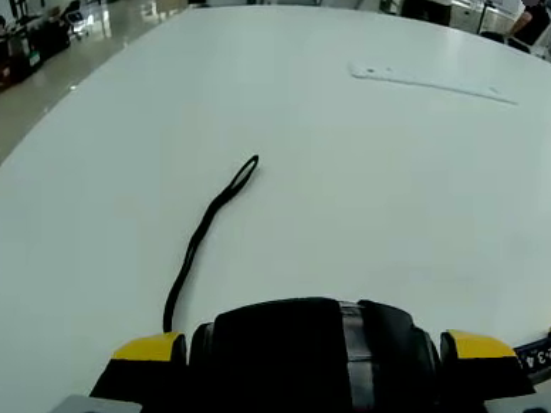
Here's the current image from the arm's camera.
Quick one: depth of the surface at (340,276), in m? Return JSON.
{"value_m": 0.175}
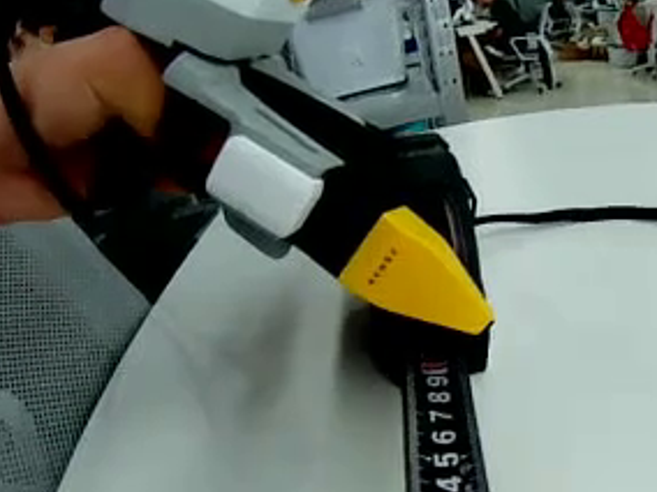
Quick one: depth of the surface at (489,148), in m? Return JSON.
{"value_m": 0.438}
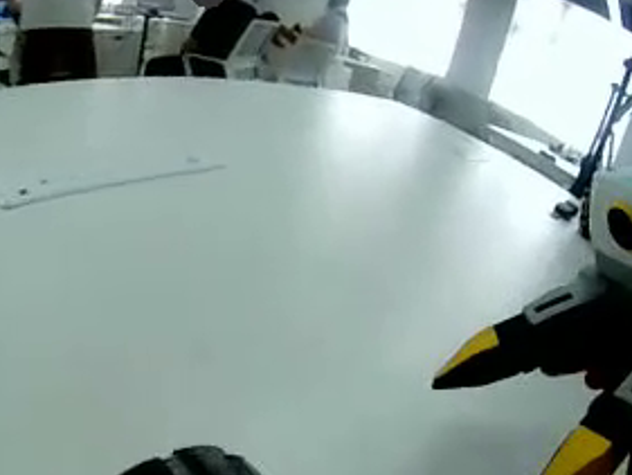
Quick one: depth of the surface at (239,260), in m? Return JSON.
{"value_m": 0.421}
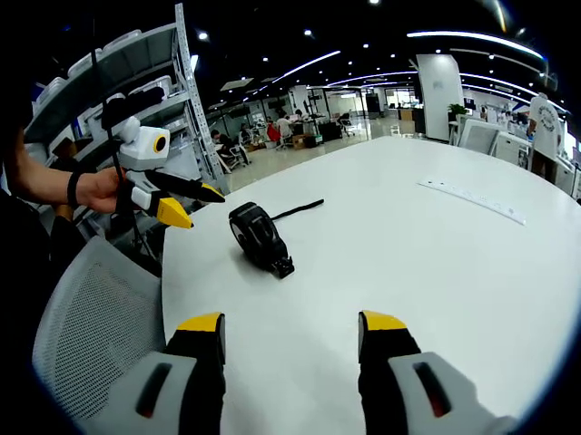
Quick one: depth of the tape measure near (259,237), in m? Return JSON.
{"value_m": 0.251}
